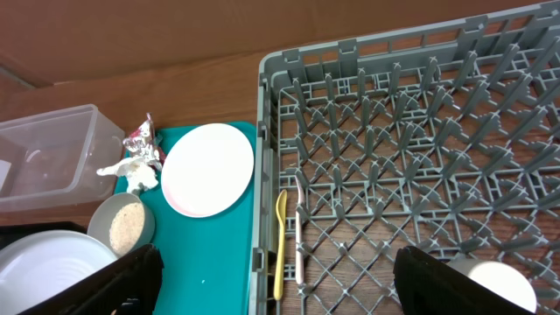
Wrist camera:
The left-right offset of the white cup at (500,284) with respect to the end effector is 215 millimetres right.
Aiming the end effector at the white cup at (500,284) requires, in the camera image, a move down.
